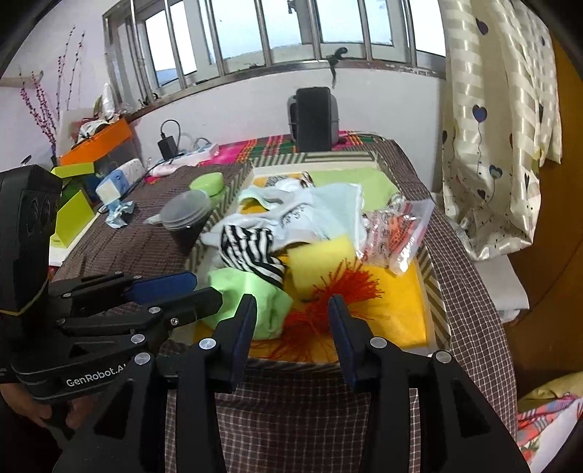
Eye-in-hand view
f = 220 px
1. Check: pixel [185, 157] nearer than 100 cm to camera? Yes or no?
yes
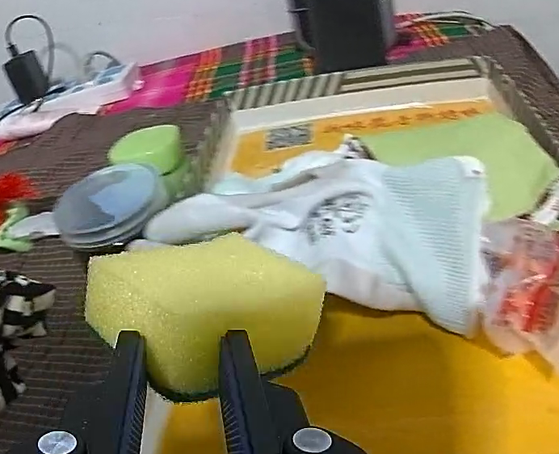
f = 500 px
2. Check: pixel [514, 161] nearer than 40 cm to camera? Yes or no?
yes
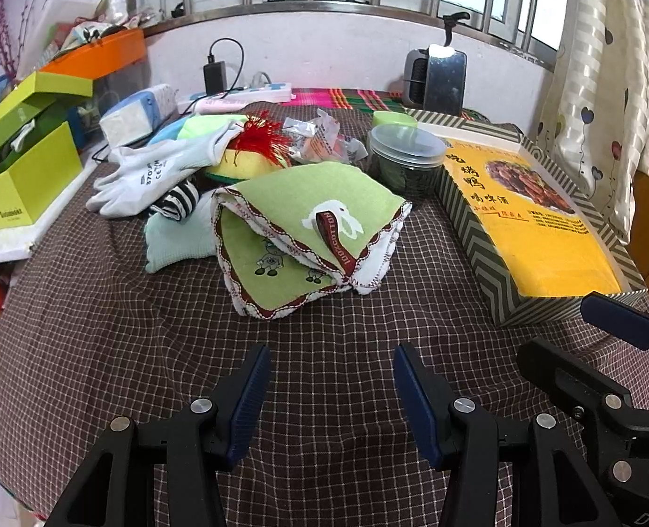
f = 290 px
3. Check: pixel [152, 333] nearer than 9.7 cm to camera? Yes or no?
no
